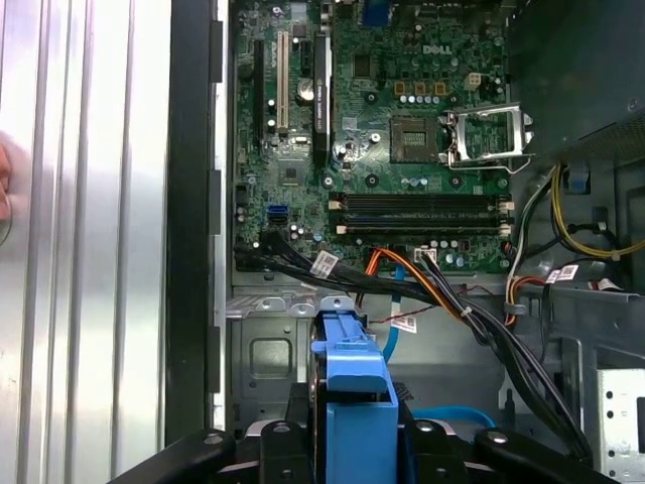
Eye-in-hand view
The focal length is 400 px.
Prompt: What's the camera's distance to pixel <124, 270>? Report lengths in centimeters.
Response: 36.0cm

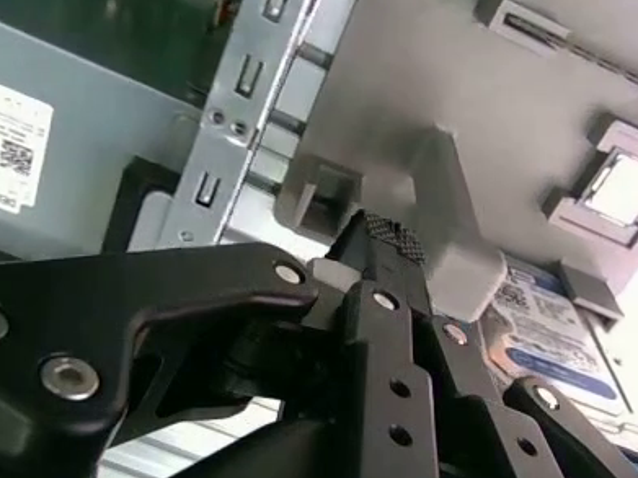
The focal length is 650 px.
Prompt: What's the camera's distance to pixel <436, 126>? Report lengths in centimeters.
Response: 35.7cm

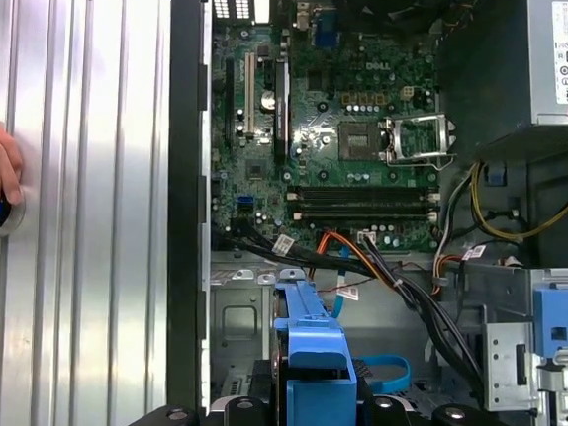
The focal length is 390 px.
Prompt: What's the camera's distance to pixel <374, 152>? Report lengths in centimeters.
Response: 42.2cm

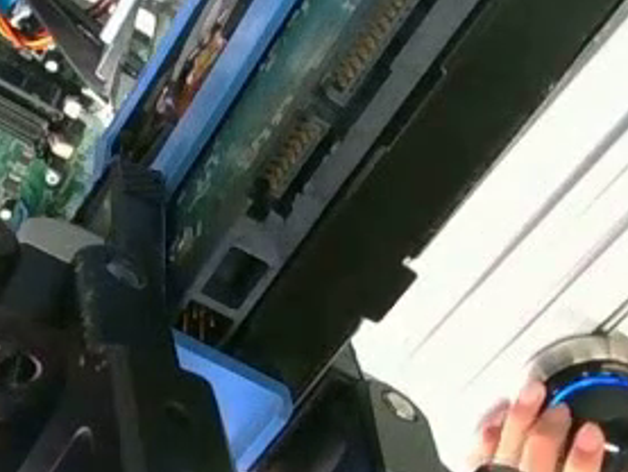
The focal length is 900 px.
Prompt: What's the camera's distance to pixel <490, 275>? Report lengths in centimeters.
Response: 50.7cm

